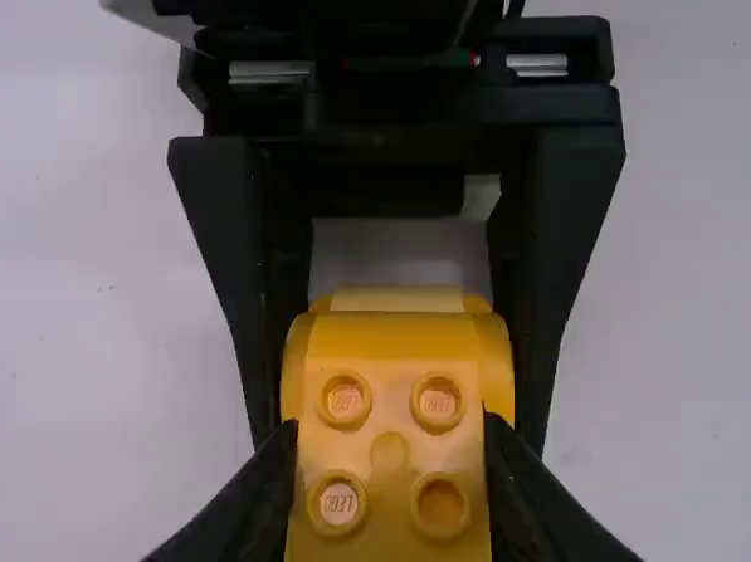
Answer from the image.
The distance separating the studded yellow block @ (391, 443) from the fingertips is 1.2 cm.
